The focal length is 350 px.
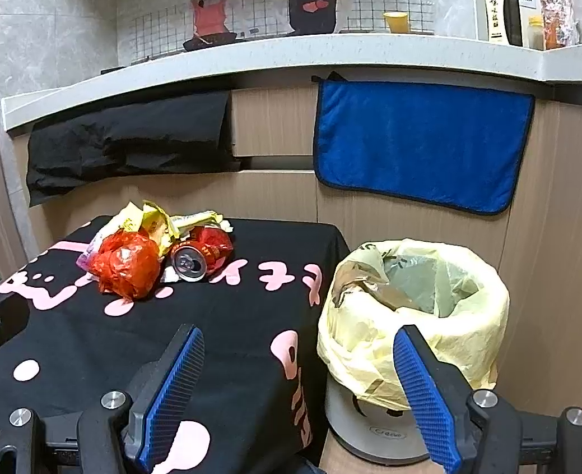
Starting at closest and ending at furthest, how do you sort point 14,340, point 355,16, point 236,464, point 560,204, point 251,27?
point 236,464
point 14,340
point 560,204
point 355,16
point 251,27

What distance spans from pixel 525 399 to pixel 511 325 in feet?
0.552

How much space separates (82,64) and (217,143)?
0.931 metres

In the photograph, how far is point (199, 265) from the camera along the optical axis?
18.51 inches

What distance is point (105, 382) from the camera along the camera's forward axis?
308 millimetres

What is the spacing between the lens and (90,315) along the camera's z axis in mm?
417

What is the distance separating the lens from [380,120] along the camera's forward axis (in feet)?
1.775

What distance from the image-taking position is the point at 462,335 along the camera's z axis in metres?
0.329

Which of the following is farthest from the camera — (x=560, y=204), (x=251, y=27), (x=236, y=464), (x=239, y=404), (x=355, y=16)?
(x=251, y=27)

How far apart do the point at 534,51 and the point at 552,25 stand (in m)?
0.279

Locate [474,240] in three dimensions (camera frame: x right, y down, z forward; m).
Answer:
(0.341, 0.006, 0.580)

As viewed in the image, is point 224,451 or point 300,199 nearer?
point 224,451

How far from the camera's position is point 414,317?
0.346 metres

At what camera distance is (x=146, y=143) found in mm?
629

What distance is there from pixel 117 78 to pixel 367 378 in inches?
28.10

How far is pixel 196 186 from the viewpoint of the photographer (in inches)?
27.11

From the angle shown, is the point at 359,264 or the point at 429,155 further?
the point at 429,155

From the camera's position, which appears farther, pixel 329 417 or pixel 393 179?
pixel 393 179

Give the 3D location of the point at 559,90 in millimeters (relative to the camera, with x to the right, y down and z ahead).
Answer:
(435, -241, 397)

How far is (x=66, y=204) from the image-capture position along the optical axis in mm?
825

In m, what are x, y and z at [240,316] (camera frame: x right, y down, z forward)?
(-0.061, 0.096, 0.406)

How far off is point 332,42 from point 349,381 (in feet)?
1.619

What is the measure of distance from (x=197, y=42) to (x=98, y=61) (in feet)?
1.400
